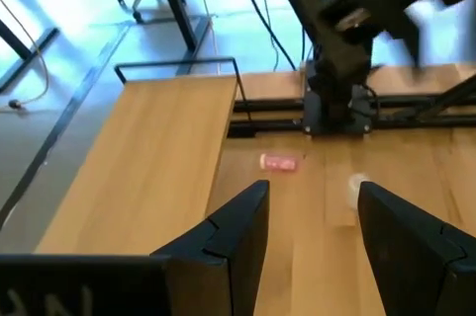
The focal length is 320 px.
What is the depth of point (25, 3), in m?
3.084
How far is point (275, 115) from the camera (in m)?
0.648
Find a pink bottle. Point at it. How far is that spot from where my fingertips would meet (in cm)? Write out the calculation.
Where the fingertips would meet: at (316, 197), depth ≈ 11.0 cm
Pink bottle: at (279, 162), depth ≈ 57.9 cm
Forward = object depth − fingertip depth = 57.9 − 11.0 = 46.9 cm
Right of the fingertips ≈ -2.3 cm
Down from the fingertips ≈ 1.9 cm
Total distance = √(forward² + right² + down²) = √(46.9² + (-2.3)² + 1.9²) = 47.0 cm
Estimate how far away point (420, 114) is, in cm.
56.4
